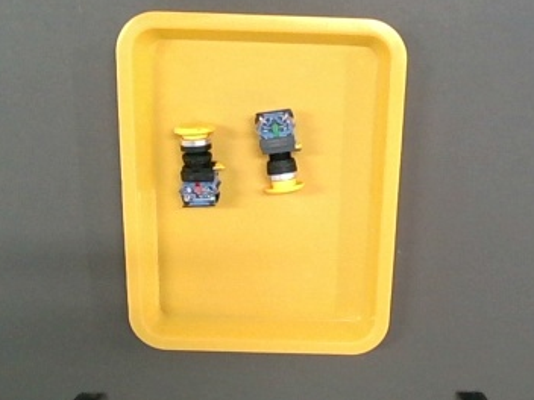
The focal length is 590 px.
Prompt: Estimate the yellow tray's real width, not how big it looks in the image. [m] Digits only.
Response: 0.267

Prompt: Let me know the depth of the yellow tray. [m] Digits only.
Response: 0.621

